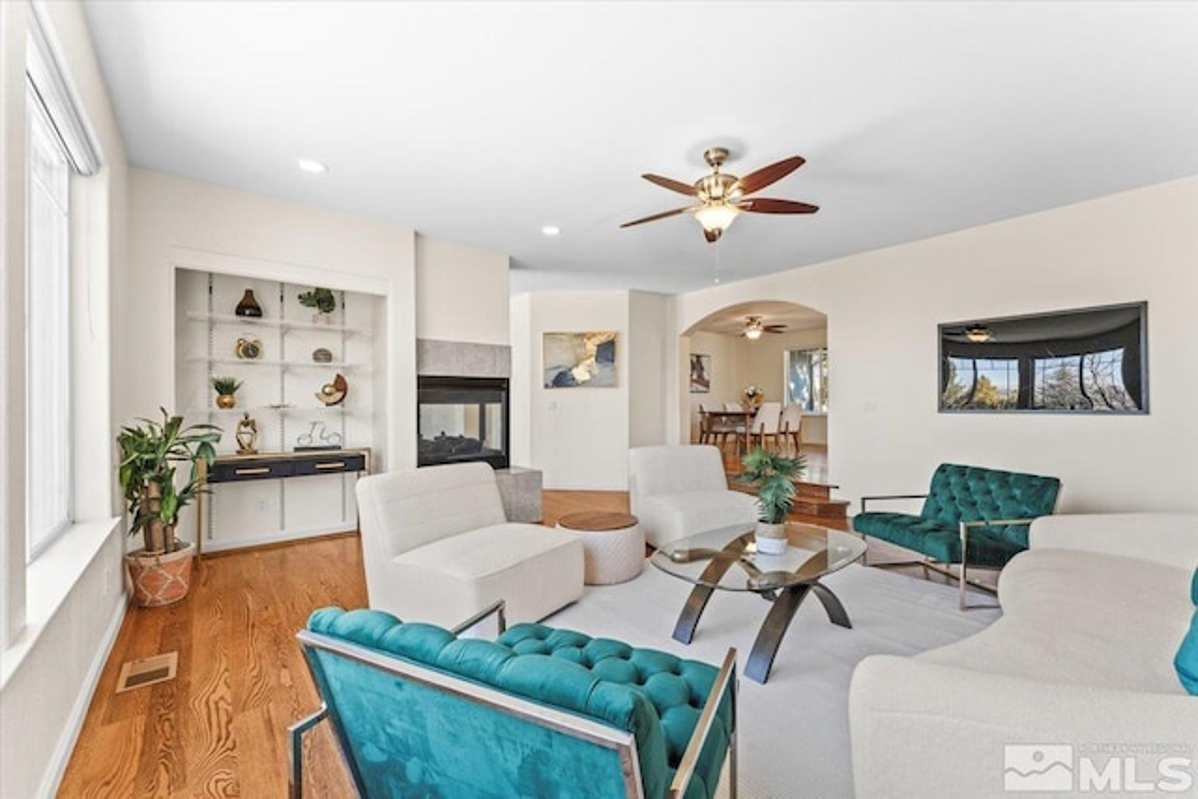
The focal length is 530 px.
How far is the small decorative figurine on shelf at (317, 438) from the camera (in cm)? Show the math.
Edge pixels: (296, 438), (341, 437)
Real span ≈ 40.3 cm
Span in the image = √((341 − 296)² + (438 − 437)²) = 45 px
Depth = focal length × real span ÷ span in the image = 530 × 40.3 ÷ 45 = 474.6 cm
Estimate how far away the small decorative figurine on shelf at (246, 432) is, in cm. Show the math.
Edge pixels: (248, 412), (245, 454)
Real span ≈ 34.2 cm
Span in the image = √((248 − 245)² + (454 − 412)²) = 42 px
Depth = focal length × real span ÷ span in the image = 530 × 34.2 ÷ 42 = 431.6 cm
